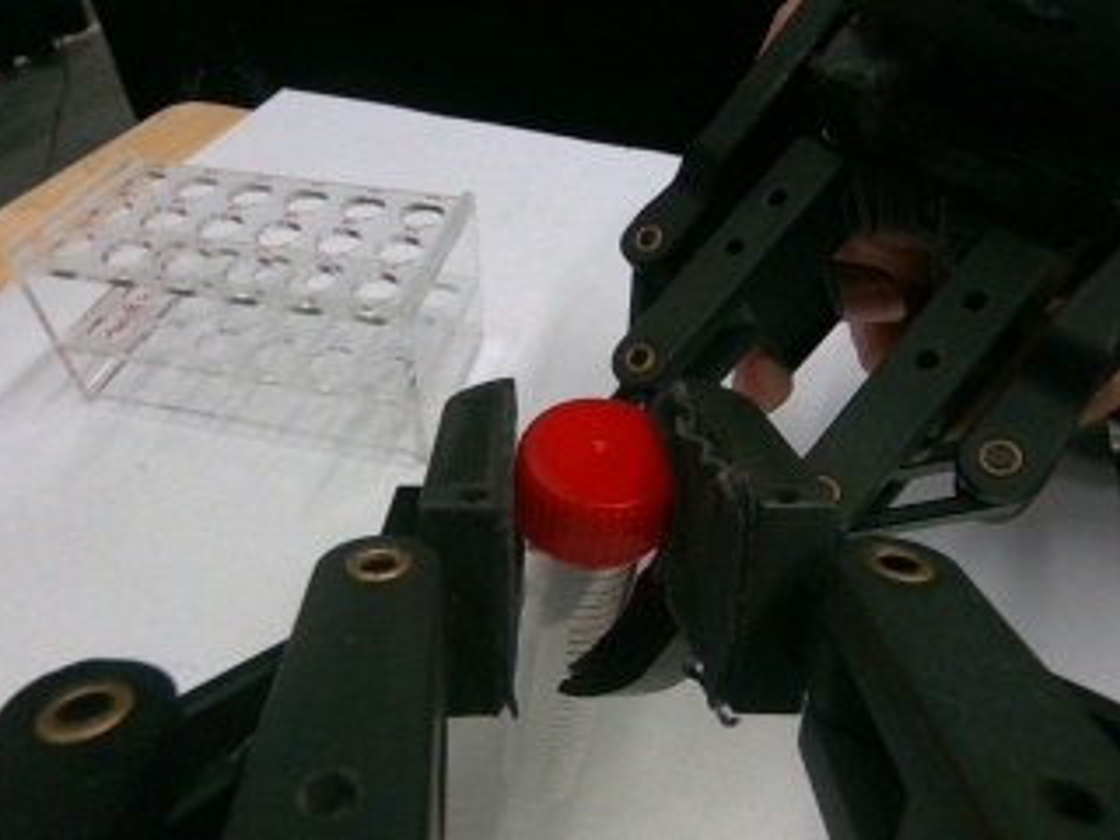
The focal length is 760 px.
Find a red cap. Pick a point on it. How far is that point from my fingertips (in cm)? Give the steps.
Where the fingertips would meet: at (586, 471), depth ≈ 11.4 cm
Red cap: at (589, 460), depth ≈ 9.7 cm
Forward = object depth - fingertip depth = 9.7 - 11.4 = -1.7 cm
Right of the fingertips ≈ -0.1 cm
Down from the fingertips ≈ -0.3 cm
Straight-line distance = √(forward² + right² + down²) = √((-1.7)² + (-0.1)² + (-0.3)²) = 1.7 cm
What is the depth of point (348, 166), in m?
0.462
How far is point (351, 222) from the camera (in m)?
0.288
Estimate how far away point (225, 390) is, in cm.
32.1
